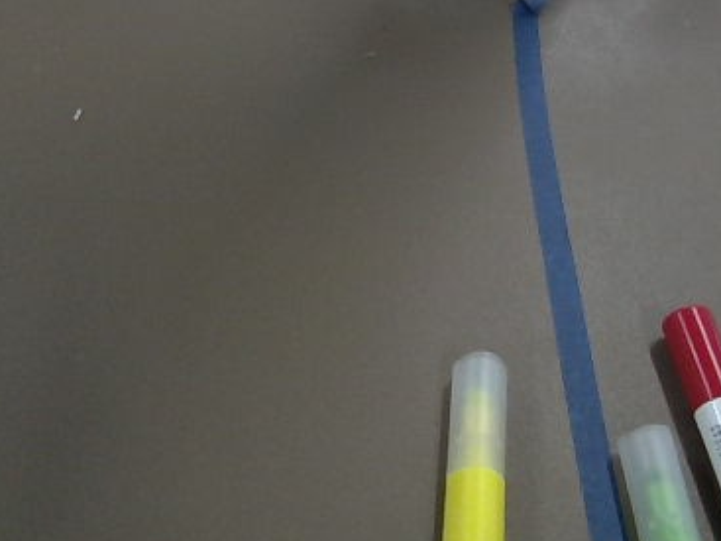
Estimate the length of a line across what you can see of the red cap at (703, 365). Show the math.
True span ≈ 2.9 cm
Edge pixels: (681, 310), (716, 397)
Span in pixels = √((716 - 681)² + (397 - 310)²) = 94 px
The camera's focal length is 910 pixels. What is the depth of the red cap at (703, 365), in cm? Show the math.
Depth = focal length × true span / span in pixels = 910 × 2.9 / 94 = 28.1 cm
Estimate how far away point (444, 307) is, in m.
0.281
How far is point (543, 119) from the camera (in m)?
0.334
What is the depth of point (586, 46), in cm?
35.9
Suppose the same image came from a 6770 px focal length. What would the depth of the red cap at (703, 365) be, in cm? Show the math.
Depth = focal length × true span / span in pixels = 6770 × 2.9 / 94 = 208.9 cm
